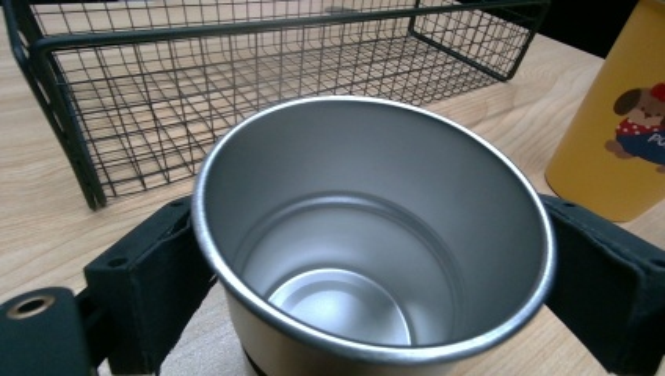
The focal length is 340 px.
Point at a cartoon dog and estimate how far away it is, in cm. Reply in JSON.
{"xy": [639, 124], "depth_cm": 16.7}
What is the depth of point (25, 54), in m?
0.12
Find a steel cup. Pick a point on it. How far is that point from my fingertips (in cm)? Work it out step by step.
Where the fingertips would meet: pixel (361, 210), depth ≈ 11.4 cm
Steel cup: pixel (369, 235), depth ≈ 12.7 cm
Forward = object depth - fingertip depth = 12.7 - 11.4 = 1.3 cm
Right of the fingertips ≈ 0.4 cm
Down from the fingertips ≈ 1.0 cm
Straight-line distance = sqrt(forward^2 + right^2 + down^2) = sqrt(1.3^2 + 0.4^2 + 1.0^2) = 1.7 cm
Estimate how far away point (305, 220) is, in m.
0.12
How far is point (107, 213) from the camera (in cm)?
16.6
